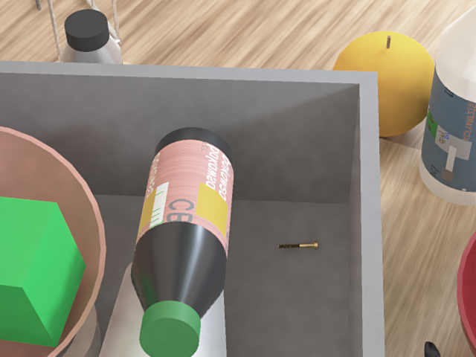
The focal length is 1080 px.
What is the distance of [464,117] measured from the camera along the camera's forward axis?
0.694 metres

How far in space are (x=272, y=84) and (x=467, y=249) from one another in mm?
156

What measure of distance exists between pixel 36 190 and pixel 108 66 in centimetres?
9.2

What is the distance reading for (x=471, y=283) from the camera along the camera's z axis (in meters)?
0.666

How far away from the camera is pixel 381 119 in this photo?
75.8 cm

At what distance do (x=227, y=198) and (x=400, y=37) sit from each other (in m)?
0.219

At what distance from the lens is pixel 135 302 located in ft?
2.019

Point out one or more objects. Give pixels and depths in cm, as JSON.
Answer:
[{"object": "bolt", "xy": [300, 245], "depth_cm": 72.7}]

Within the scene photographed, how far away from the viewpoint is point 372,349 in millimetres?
542

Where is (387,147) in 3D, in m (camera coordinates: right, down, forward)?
(0.110, -0.023, 0.793)

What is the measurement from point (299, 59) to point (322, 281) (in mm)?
218

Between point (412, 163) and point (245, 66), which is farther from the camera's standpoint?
point (245, 66)

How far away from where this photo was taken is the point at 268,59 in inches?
33.82

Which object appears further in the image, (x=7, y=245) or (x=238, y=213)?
(x=238, y=213)

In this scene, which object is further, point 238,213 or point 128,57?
point 128,57

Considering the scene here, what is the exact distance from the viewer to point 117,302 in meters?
0.634

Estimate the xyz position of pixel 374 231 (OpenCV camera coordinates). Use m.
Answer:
(0.075, 0.029, 0.591)

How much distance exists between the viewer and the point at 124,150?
0.727 m
